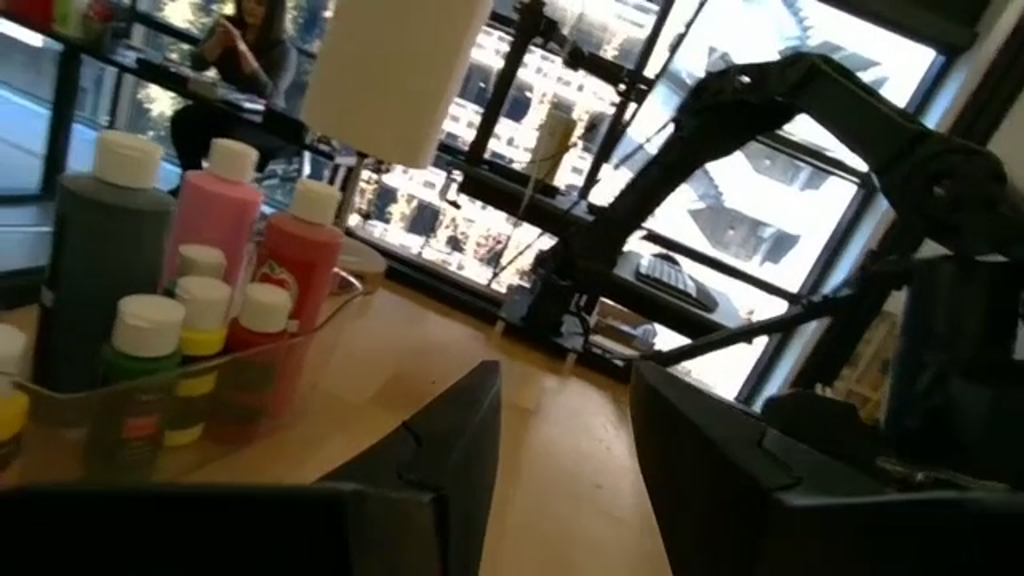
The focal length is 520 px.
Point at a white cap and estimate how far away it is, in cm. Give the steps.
Position in the image: (151, 314)
Edge pixels: (142, 358), (154, 295)
Size in pixels = √((154 − 142)² + (358 − 295)²) = 64 px
Real size ≈ 3.1 cm
Depth = focal length × real size ÷ size in pixels = 520 × 3.1 ÷ 64 = 25.2 cm
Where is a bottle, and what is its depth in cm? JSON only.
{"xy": [116, 213], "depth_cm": 25.7}
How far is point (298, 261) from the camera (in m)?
0.331
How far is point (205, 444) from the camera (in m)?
0.297
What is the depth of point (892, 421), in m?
0.310
